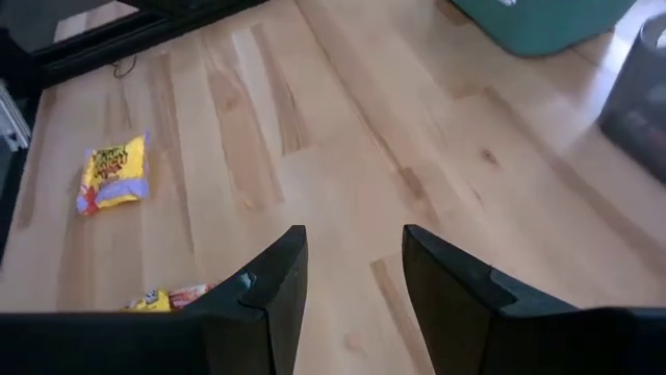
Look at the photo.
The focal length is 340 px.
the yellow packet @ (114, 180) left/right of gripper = left
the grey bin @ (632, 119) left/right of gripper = right
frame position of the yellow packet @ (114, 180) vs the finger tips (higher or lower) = higher
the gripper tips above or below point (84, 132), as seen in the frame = below
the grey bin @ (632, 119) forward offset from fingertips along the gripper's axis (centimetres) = 14.9
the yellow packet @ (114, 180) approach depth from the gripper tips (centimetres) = 21.1
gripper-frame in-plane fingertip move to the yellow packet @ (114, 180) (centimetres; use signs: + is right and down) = (-22.0, 5.4)
